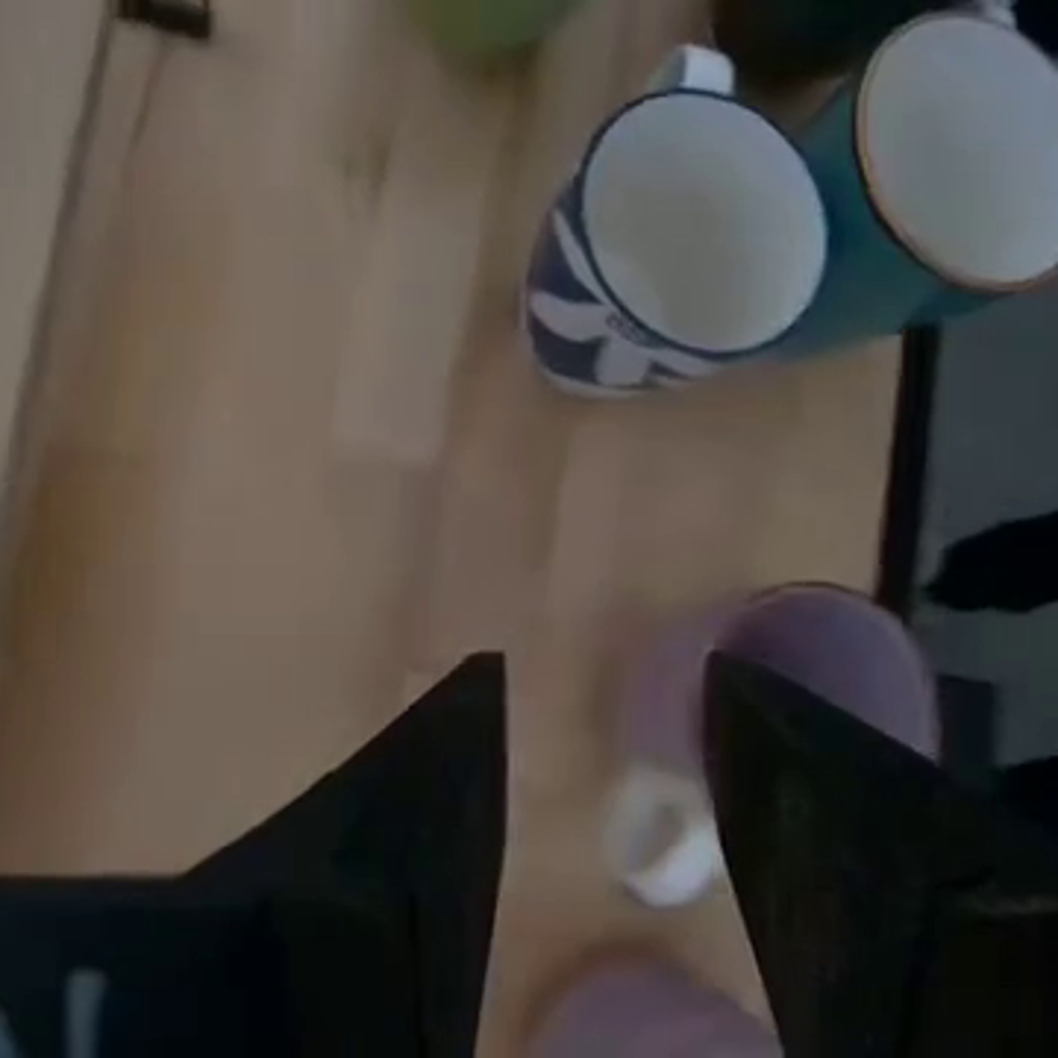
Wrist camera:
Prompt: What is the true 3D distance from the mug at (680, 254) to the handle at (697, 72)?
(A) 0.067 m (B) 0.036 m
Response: (A) 0.067 m

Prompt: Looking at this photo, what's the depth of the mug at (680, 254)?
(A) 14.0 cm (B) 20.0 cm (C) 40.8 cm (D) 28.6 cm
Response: (D) 28.6 cm

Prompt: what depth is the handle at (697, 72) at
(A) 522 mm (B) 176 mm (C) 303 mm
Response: (C) 303 mm

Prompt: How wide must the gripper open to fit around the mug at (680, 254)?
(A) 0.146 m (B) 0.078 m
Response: (B) 0.078 m

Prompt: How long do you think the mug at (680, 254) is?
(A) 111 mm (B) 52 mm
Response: (A) 111 mm

